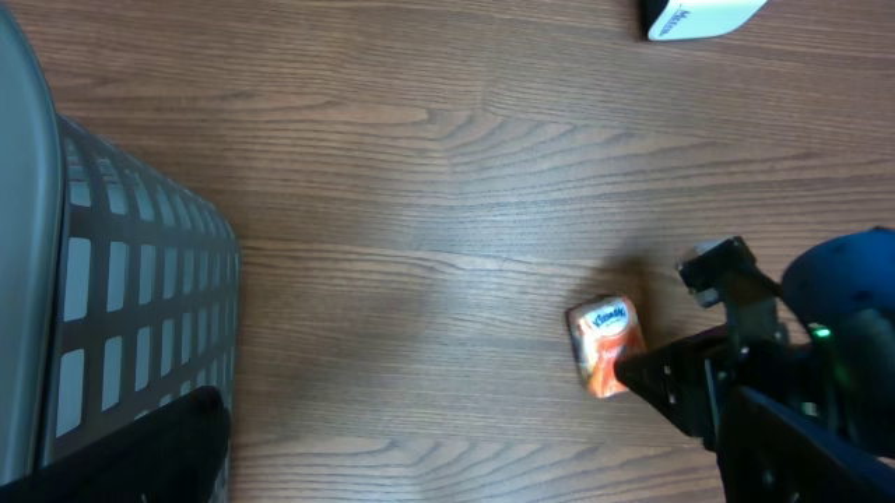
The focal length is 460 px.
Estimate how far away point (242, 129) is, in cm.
38.0
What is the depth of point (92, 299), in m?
0.15
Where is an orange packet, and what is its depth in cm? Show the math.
Position in the image: (604, 323)
Opposite edges: (597, 299), (620, 391)
Span in pixels = √((620 − 597)² + (391 − 299)²) = 95 px
Physical span ≈ 7.9 cm
Distance from the camera = focal length × physical span / span in pixels = 460 × 7.9 / 95 = 38.3 cm
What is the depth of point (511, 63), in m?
0.40
